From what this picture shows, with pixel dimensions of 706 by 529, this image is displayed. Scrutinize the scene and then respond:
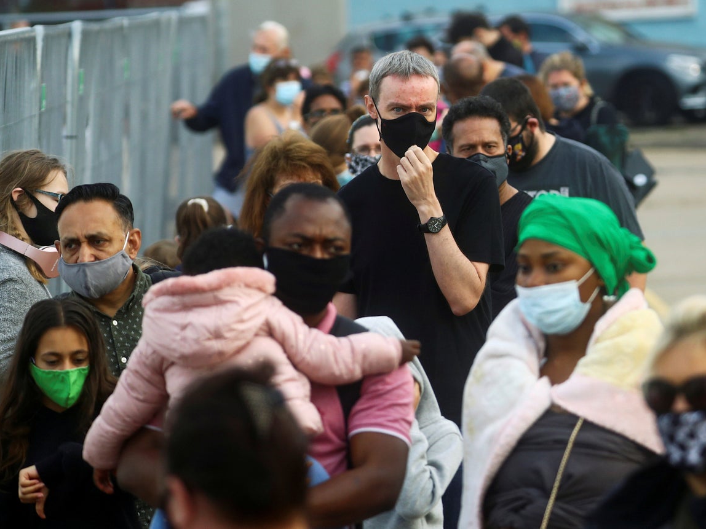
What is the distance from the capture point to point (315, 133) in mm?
13054

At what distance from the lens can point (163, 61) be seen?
21398 mm

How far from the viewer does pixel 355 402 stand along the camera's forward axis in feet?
18.1

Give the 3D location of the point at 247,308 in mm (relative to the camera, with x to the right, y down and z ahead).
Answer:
(-241, 101, 5300)

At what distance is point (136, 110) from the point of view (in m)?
18.2

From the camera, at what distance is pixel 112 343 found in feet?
25.3

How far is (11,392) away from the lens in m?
7.19

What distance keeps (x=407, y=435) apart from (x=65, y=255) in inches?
101

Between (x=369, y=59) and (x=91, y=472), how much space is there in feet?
71.7

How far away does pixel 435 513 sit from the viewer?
262 inches

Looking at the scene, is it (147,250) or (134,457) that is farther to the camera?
(147,250)

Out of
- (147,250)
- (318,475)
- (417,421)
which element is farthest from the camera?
(147,250)

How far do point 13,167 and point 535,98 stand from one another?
17.8ft

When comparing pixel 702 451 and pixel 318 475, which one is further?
pixel 318 475

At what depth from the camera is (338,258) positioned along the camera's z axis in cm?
577

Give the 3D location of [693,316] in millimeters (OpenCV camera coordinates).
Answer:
(667, 102, 4550)

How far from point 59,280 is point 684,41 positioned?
37874 millimetres

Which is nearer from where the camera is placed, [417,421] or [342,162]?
[417,421]

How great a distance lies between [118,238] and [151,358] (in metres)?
2.56

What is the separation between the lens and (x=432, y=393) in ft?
21.4

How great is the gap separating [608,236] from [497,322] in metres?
0.38

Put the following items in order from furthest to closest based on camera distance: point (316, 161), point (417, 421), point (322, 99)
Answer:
point (322, 99)
point (316, 161)
point (417, 421)

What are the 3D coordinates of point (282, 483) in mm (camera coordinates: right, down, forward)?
(-115, 359, 3806)
